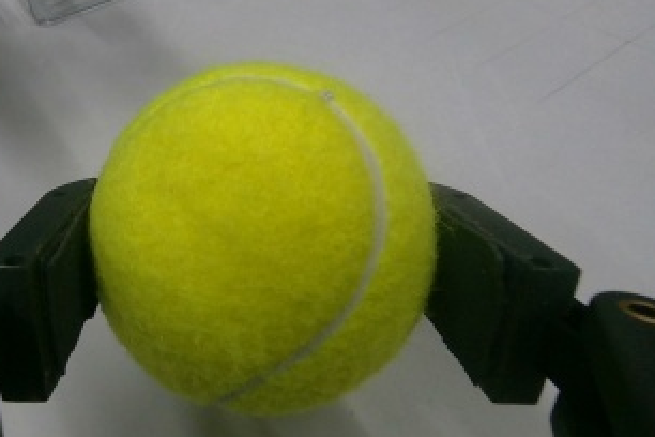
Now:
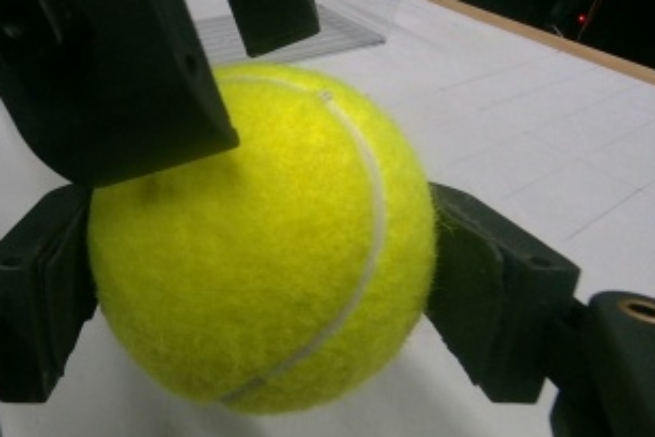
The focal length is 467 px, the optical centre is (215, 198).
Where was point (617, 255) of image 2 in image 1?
[593, 111]
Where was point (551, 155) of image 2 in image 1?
[536, 16]
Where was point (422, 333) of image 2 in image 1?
hidden
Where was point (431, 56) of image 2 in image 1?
out of view
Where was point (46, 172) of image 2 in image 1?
[13, 94]
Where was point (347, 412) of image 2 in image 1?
hidden
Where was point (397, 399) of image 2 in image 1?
hidden
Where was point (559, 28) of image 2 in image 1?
out of view
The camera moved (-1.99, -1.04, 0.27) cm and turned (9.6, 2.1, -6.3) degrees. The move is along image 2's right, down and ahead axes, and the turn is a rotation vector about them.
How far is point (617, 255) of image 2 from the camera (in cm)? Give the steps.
In image 1: (593, 111)
Lens distortion: small
Without the rotation = (593, 111) rotated by (-9.6, -2.1, 6.3) degrees = (565, 231)
Shift in x = 565 − 617 = -52 px
Pixels from centre = 565 − 215 = 350 px
Depth = (focal length × move right − pixels from centre × move ahead) ÷ shift = (467 × (-1.99) − 350 × 0.27) ÷ (-52) = (-929.33 − 94.5) ÷ (-52) = -1023.83 ÷ (-52) = 19.7 cm
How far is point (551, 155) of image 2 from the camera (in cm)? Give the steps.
In image 1: (536, 16)
Lens distortion: small
Without the rotation = (536, 16) rotated by (-9.6, -2.1, 6.3) degrees = (511, 137)
Shift in x = 511 − 551 = -40 px
Pixels from centre = 511 − 215 = 296 px
Depth = (focal length × move right − pixels from centre × move ahead) ÷ shift = (467 × (-1.99) − 296 × 0.27) ÷ (-40) = (-929.33 − 79.92) ÷ (-40) = -1009.25 ÷ (-40) = 25.2 cm
